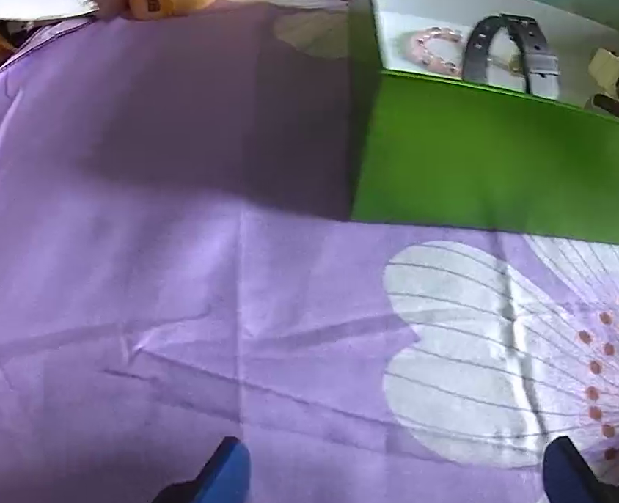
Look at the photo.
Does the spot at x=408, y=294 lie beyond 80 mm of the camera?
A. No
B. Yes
B
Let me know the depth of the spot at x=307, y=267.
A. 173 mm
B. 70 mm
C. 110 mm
A
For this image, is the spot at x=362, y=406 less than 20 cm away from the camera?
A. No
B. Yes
B
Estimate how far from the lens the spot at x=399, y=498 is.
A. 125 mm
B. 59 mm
A
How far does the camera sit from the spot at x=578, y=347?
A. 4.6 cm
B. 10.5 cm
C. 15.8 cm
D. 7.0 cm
C
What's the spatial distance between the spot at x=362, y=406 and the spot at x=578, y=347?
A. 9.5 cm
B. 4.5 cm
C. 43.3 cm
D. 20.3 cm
A
